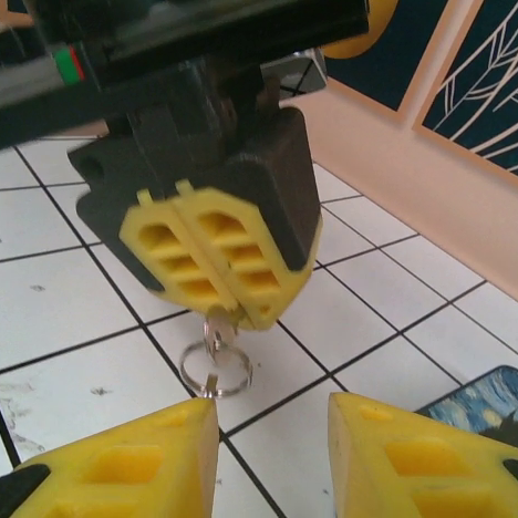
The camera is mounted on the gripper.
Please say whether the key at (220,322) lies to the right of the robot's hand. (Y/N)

N

